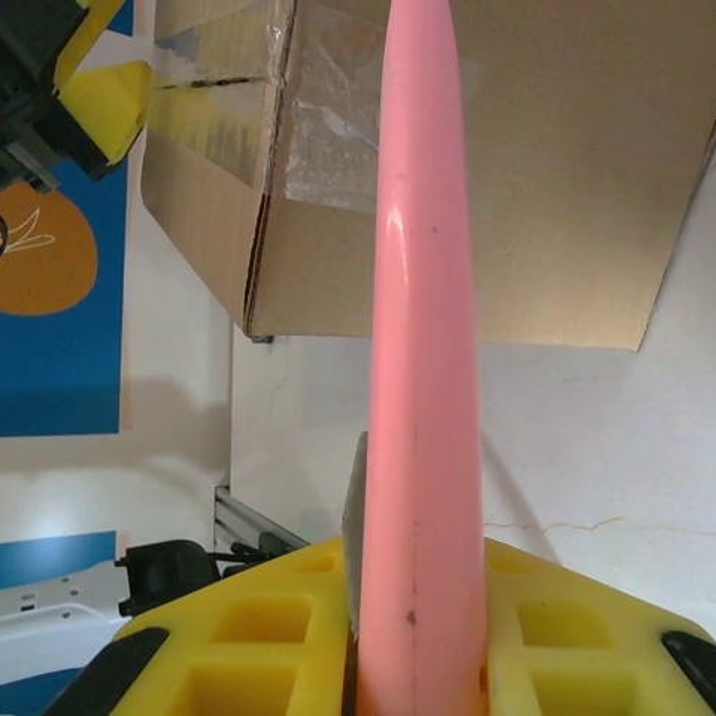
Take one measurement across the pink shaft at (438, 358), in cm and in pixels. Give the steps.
Actual span ≈ 1.1 cm
Edge pixels: (373, 358), (475, 358)
Apparent span = 475 - 373 = 102 px
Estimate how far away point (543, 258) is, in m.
0.206
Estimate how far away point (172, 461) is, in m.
0.780
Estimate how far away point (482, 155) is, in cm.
18.0
